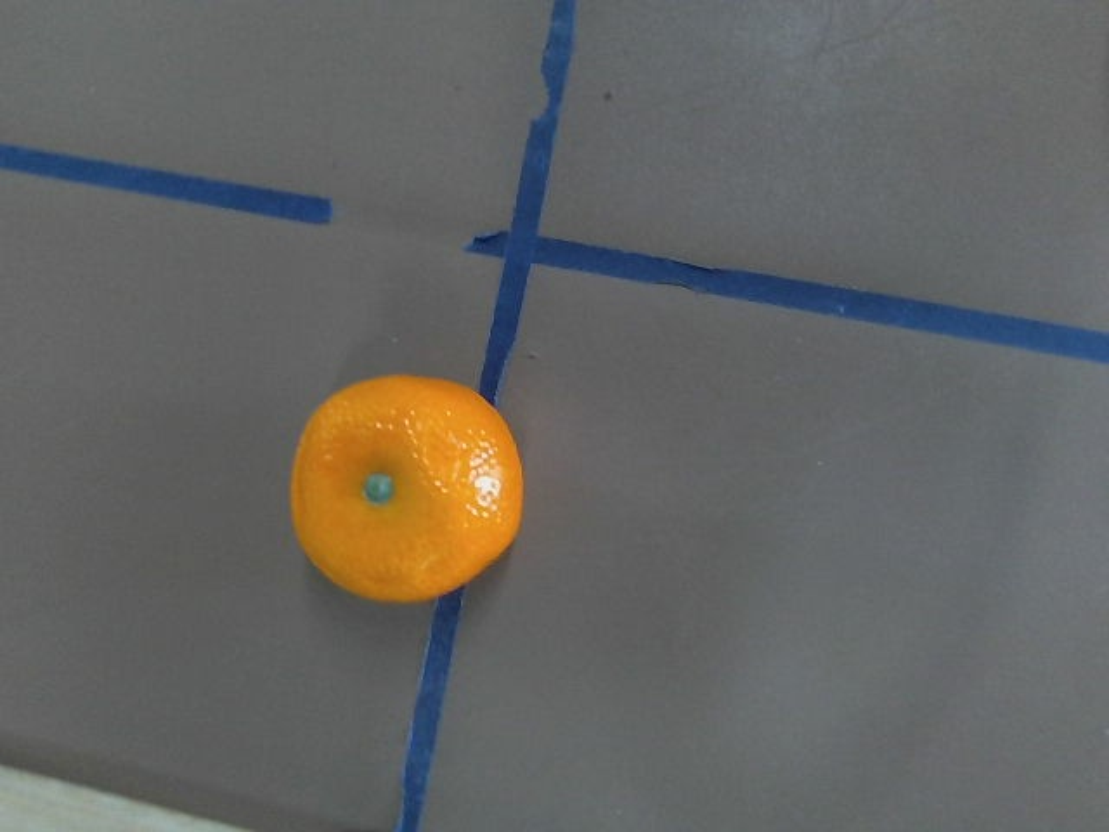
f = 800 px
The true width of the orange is 7.2 cm.
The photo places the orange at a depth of 23.6 cm.
